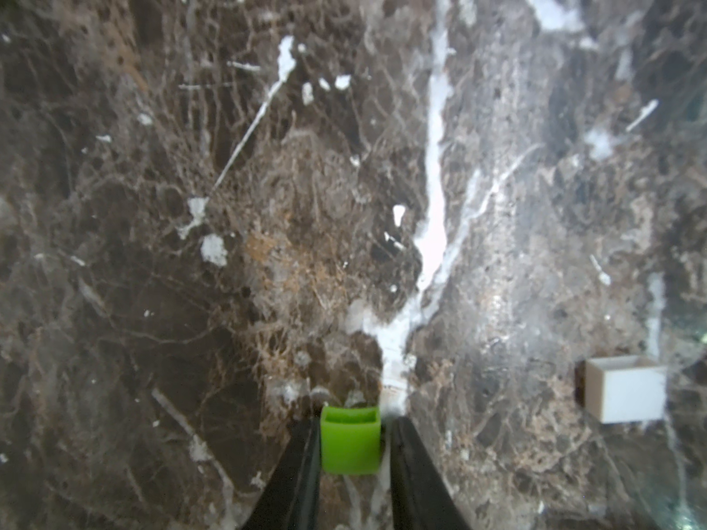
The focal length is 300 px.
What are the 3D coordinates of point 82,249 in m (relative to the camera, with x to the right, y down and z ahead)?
(-0.085, -0.005, 0.094)

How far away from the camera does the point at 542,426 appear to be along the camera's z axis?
0.315 ft

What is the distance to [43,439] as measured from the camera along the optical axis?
0.335ft

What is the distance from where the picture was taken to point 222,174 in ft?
0.29

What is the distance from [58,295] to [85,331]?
1.4 cm

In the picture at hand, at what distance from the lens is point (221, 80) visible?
86mm

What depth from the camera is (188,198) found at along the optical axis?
91mm

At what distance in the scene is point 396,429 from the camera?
0.289 feet

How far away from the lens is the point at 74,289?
9.5cm

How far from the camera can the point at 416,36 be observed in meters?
0.08

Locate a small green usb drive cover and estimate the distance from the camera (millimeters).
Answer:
[350, 443], 90 millimeters

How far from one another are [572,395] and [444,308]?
5.0cm

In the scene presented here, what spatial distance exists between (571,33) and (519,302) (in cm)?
7.2

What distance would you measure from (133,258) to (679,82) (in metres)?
0.17

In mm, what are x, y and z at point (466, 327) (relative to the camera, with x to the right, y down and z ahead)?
(35, 18, 93)
